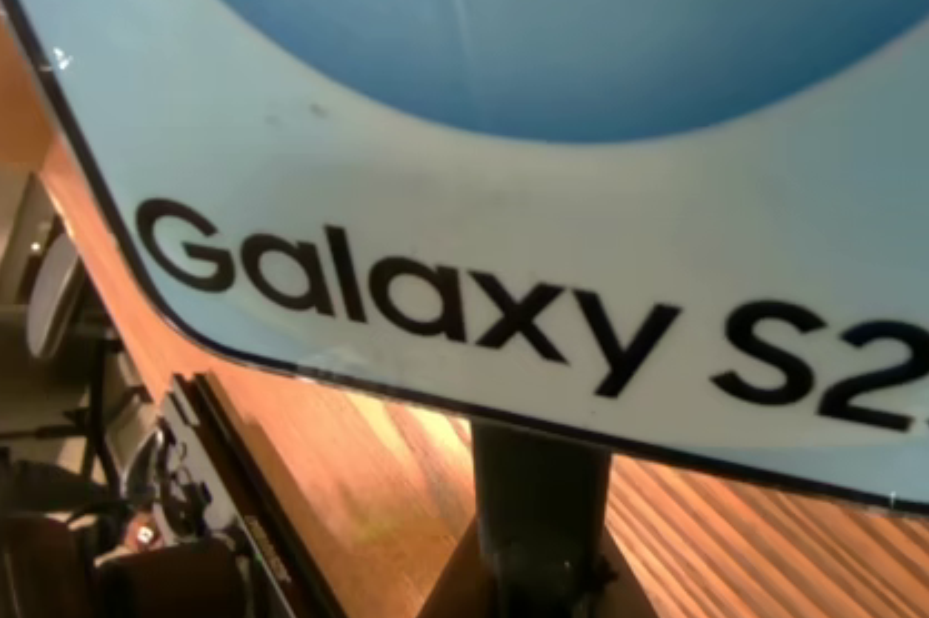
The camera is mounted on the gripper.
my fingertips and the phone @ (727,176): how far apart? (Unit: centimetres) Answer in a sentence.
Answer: The phone @ (727,176) is located 7.1 cm from the end effector's fingertips.
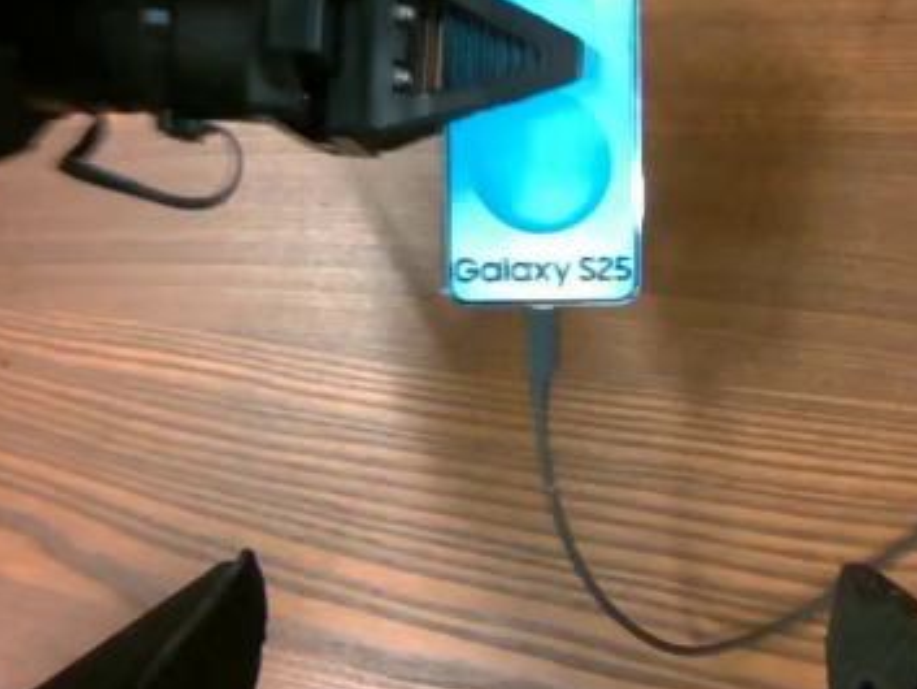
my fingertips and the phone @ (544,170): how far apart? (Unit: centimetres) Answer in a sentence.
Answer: The phone is located 20.8 cm from the end effector's fingertips.
